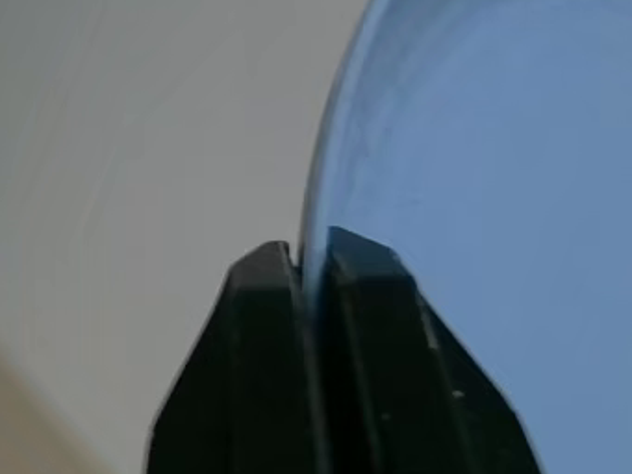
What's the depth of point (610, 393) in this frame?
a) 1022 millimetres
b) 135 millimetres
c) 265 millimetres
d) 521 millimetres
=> b
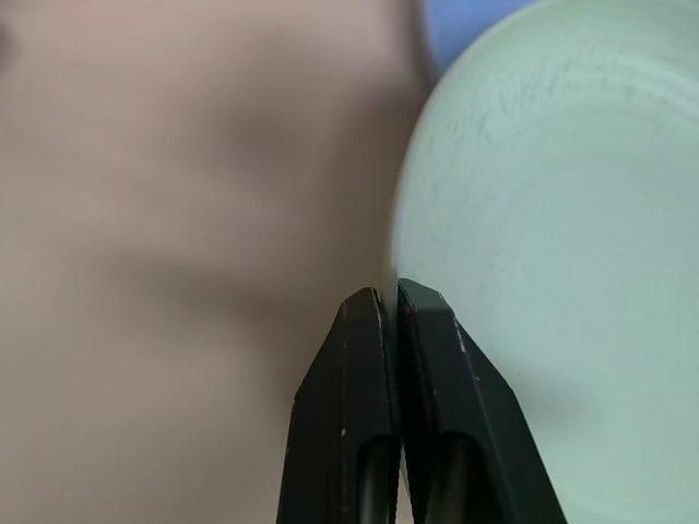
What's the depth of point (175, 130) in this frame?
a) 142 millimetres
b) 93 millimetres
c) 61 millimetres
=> a
